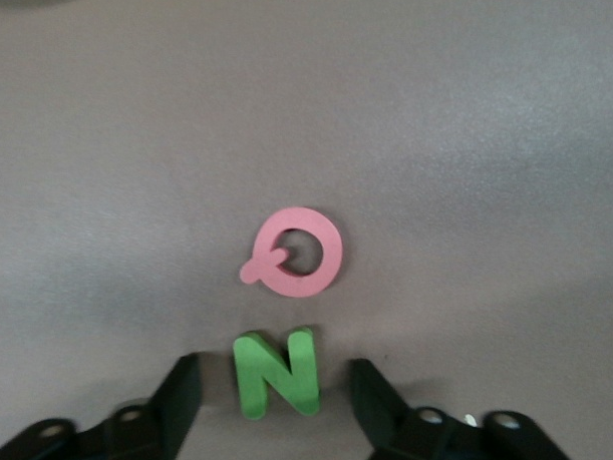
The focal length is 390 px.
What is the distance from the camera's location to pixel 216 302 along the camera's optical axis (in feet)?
0.500

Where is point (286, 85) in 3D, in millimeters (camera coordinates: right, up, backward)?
(-8, 55, -146)

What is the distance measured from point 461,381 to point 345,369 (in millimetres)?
43

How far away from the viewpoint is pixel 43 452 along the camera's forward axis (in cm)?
9.4

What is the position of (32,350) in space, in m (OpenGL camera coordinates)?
(-0.114, -0.050, -0.160)

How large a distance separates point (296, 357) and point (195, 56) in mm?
120

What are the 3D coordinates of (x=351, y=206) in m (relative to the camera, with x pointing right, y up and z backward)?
(0.017, 0.009, -0.147)

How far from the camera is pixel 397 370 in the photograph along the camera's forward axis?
148 mm

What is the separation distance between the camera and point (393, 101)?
0.471 feet

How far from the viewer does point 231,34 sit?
0.147 metres

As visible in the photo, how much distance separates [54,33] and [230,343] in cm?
14.2

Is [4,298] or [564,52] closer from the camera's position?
[564,52]

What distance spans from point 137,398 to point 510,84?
0.616ft

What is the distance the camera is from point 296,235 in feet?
0.481

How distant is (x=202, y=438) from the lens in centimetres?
15.6

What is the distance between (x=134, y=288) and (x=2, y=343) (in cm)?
6.4

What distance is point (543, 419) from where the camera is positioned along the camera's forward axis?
144mm

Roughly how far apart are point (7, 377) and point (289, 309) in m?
0.124

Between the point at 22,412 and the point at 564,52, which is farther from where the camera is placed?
the point at 22,412

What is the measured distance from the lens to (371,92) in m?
0.144
